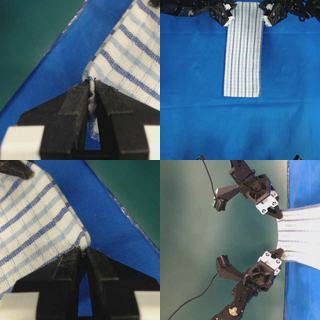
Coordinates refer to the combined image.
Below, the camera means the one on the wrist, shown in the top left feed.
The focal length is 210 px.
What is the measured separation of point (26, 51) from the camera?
20.3 centimetres

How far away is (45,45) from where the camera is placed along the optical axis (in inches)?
8.29

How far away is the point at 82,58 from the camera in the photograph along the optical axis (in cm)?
21.1

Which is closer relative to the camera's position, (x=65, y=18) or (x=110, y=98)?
(x=110, y=98)

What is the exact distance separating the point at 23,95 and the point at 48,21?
0.249ft

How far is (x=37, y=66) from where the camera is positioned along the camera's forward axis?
0.696ft

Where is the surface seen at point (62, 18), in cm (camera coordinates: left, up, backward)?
(1.8, 6.3, -21.7)

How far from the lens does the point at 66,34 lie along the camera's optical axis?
22.1cm

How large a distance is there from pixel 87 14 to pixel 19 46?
80 mm

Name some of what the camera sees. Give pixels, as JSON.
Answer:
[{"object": "towel", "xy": [141, 56]}]

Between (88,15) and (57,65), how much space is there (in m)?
0.065

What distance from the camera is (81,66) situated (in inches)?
8.21

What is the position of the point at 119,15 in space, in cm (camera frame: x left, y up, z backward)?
(-4.2, 6.9, -22.4)

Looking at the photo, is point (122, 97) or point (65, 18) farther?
point (65, 18)

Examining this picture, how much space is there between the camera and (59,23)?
0.216 meters

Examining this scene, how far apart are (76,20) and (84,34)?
0.061ft

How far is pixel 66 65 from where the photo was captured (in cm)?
21.0
